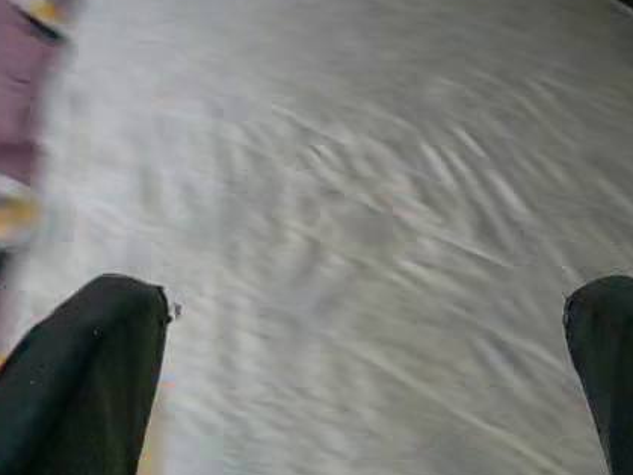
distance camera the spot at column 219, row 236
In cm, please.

54.5 centimetres

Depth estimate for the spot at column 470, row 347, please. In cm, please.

48.1 centimetres

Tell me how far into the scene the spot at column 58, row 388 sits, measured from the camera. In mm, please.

65 millimetres

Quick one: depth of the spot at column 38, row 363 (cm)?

6.7 centimetres

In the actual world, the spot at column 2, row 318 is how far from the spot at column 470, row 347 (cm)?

34.4 centimetres

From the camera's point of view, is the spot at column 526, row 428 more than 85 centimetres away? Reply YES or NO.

NO

